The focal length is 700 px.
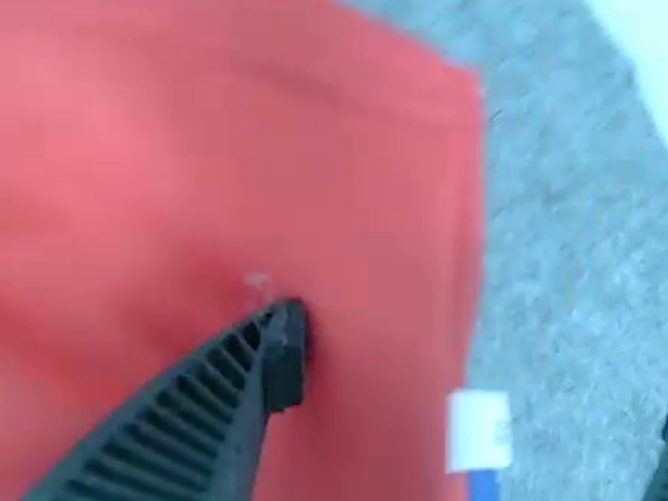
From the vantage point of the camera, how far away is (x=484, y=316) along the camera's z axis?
0.287 meters

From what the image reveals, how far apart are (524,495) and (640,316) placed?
3.86 inches

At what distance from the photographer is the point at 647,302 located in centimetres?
31.3

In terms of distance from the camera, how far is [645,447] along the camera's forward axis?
11.65 inches

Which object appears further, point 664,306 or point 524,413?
point 664,306

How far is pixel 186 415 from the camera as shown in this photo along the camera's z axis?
0.101 meters

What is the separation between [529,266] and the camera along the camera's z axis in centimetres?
29.8

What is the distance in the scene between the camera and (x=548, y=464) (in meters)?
0.280

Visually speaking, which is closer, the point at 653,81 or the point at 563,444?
the point at 563,444

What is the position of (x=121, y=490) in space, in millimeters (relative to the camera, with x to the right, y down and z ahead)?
(-25, 28, 84)

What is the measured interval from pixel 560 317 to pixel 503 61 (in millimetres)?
120

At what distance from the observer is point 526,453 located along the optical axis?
278 millimetres

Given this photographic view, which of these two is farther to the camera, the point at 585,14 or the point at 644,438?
the point at 585,14

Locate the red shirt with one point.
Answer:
(160,146)

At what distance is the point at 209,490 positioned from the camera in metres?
0.089

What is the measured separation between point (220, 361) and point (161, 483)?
1.17 inches

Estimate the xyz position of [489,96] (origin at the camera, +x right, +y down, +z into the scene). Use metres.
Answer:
(0.070, -0.070, 0.310)

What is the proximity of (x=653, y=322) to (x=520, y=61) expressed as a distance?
0.134 metres
